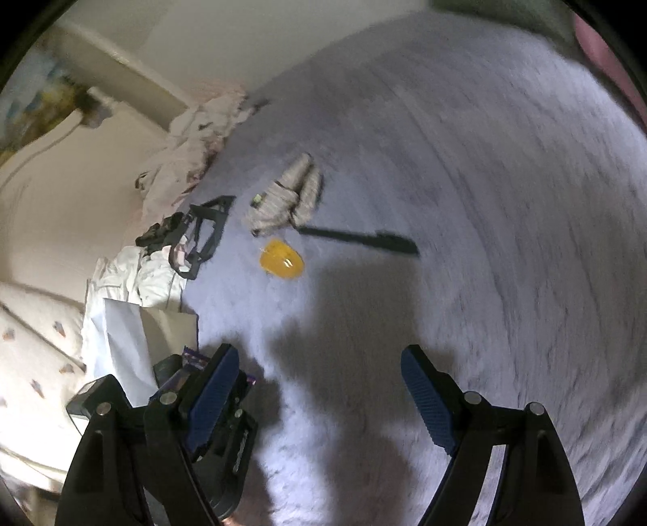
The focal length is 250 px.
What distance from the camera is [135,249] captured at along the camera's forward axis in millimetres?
510

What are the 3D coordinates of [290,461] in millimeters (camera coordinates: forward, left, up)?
(193, 27, -173)

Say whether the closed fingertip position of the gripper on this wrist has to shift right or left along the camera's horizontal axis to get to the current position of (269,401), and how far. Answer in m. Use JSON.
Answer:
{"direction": "left", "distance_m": 0.052}

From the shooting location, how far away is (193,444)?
6.1 centimetres

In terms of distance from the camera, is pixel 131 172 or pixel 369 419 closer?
pixel 369 419

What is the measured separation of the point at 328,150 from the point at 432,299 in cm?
26.5

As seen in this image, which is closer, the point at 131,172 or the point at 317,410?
the point at 317,410

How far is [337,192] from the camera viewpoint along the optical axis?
28.3 cm

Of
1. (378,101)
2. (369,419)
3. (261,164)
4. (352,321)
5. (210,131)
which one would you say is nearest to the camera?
(369,419)

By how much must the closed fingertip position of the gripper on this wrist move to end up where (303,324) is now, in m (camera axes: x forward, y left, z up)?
(0.114, 0.015, -0.006)

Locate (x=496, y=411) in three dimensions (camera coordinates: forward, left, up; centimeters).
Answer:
(6.1, -6.2, -4.5)

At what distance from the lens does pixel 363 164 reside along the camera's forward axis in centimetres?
27.6

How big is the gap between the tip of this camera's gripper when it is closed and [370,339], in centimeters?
8.2

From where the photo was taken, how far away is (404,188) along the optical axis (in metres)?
0.23

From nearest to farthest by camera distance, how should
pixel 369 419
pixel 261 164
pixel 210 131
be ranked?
pixel 369 419, pixel 261 164, pixel 210 131

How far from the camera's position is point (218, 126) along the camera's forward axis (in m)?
0.71

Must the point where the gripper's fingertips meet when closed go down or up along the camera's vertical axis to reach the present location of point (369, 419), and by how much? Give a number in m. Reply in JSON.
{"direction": "down", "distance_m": 0.073}

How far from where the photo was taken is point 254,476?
20.6 centimetres

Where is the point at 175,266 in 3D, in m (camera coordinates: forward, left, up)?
(0.445, 0.289, 0.030)

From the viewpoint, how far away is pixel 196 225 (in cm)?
47.2

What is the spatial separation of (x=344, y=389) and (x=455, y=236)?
160mm

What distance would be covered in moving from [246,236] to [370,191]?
200 millimetres

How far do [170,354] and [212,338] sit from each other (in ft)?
0.22

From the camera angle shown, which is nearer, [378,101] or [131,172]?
[378,101]

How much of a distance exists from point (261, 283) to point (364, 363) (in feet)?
0.55

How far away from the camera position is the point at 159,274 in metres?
0.45

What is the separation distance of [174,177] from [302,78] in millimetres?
494
